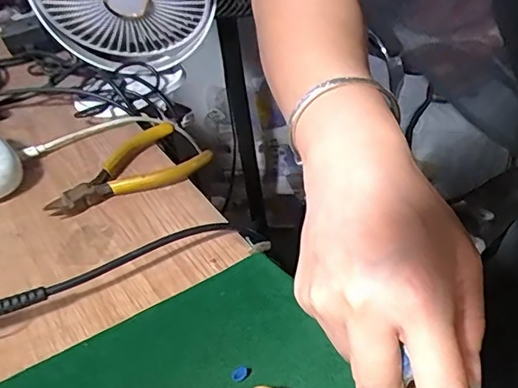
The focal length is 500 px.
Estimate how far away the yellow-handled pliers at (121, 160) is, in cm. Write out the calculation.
Edges: (44, 209), (188, 138)
Real size across the view ≈ 12.8 cm
Apparent size = √((188 - 44)² + (209 - 138)²) = 161 px
Distance from the camera = focal length × real size / apparent size = 500 × 12.8 / 161 = 39.8 cm
